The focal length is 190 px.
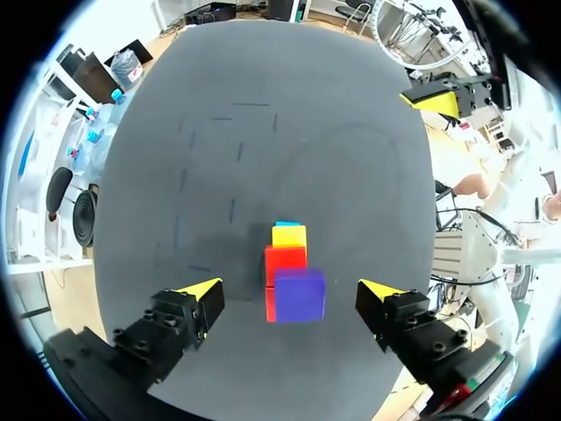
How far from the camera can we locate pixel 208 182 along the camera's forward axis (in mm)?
247

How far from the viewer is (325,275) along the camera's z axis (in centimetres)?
25.5

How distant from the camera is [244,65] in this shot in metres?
0.275

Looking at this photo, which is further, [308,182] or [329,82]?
[329,82]

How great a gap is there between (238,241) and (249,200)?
0.059m

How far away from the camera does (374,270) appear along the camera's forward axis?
26.6 centimetres

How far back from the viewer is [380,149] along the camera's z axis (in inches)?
11.43

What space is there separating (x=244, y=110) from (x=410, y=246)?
1.225ft

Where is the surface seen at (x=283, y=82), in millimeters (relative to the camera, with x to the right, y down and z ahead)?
(-10, -247, 280)

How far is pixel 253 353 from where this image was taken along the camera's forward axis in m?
0.229

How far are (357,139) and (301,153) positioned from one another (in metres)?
0.108

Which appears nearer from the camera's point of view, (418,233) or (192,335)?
(192,335)

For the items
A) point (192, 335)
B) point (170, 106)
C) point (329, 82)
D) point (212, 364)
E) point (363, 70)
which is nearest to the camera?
point (192, 335)

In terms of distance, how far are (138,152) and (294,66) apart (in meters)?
0.346

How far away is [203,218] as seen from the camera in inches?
9.52

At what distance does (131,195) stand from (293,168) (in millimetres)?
278

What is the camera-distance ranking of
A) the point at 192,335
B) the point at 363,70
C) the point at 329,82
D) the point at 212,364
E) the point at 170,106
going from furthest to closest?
the point at 363,70 → the point at 329,82 → the point at 170,106 → the point at 212,364 → the point at 192,335

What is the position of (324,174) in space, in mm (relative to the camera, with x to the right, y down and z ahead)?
(54, -60, 270)

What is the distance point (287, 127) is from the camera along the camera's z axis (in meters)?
0.271

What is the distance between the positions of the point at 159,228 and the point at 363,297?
10.90 inches

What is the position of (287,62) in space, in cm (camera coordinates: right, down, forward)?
(-0.4, -31.5, 28.7)

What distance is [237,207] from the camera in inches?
9.82

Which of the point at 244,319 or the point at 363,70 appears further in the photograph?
the point at 363,70
